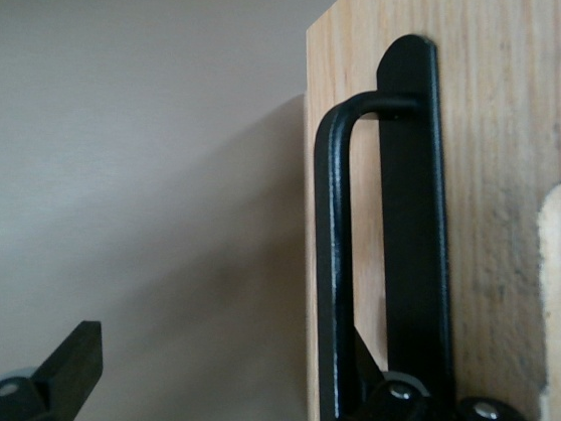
**Question:** Horizontal and vertical move so the jaws point at the handle near (x=334, y=261)?
**Answer:** right: 3.9 cm and up: 3.8 cm

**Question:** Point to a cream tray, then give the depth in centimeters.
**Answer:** cream tray not found

